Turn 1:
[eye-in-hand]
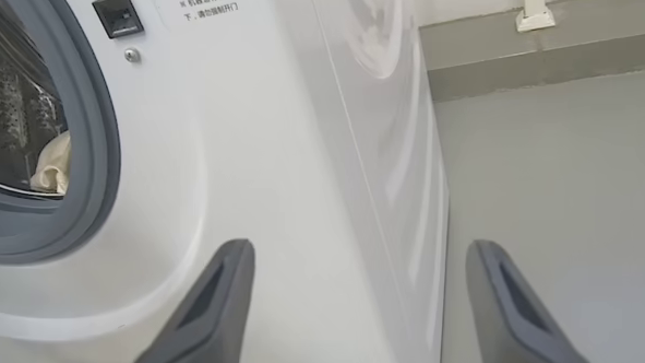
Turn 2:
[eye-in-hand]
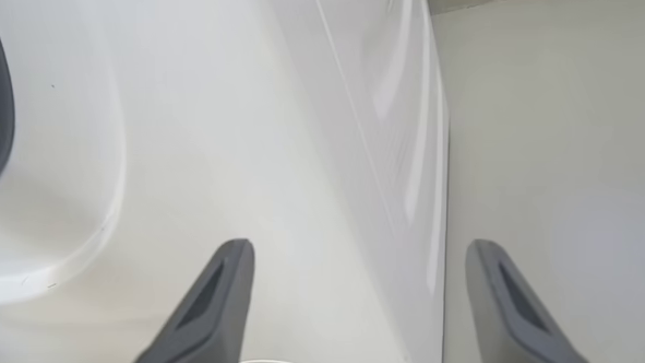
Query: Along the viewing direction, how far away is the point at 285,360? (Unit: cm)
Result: about 34.9 cm
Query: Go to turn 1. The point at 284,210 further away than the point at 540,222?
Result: no
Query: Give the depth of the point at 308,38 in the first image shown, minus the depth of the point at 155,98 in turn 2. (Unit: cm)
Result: 4.9 cm
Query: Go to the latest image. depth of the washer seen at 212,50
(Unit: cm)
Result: about 19.4 cm
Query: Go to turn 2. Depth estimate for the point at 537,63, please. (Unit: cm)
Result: about 68.8 cm
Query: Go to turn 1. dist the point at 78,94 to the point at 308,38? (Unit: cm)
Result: about 13.9 cm
